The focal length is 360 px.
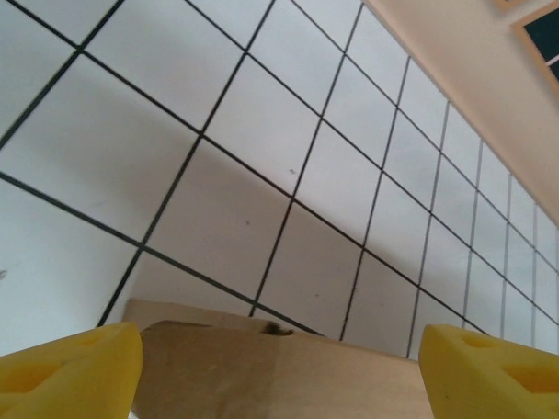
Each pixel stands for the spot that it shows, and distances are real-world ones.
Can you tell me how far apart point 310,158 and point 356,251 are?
10.5cm

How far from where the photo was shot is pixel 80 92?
0.788ft

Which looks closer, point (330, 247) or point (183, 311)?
point (183, 311)

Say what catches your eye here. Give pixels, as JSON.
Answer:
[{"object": "cardboard", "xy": [277, 382]}]

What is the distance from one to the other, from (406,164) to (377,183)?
0.068 m

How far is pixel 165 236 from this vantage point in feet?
0.841

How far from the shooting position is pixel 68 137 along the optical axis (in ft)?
0.756

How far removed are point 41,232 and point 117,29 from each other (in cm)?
15.5

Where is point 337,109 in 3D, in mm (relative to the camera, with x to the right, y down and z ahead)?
(63, -108, 393)

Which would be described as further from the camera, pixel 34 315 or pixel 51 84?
pixel 51 84

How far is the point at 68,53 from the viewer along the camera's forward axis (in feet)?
0.787

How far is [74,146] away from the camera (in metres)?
0.232

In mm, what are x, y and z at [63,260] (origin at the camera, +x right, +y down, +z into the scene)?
(-130, 31, 216)

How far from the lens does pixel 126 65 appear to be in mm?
262

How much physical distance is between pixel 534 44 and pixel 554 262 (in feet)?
1.370

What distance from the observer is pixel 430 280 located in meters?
0.436

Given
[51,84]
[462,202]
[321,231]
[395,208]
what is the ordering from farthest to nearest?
[462,202] → [395,208] → [321,231] → [51,84]

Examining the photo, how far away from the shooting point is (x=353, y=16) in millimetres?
442
